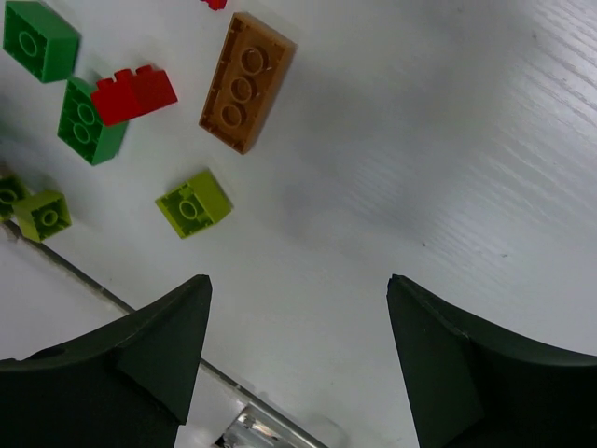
Question: Would a rightward sideways sweep of the gripper, in the camera's view, be the direction that could clip the single lime brick near x=193, y=203?
Answer: No

Question: Scanning the photo from top to bottom, do you reach the single lime brick near x=193, y=203 before the orange-brown brick near x=246, y=82?
Answer: No

Question: If the box drawn around the red brick near x=135, y=93 is expanded until it covers the orange-brown brick near x=246, y=82 too, which vertical edge of the box stays where it was, the right or left one?
Answer: Left

Question: Compared with the single lime brick near x=193, y=203, does the orange-brown brick near x=246, y=82 have more room between it and the photo's bottom edge?
Answer: Yes

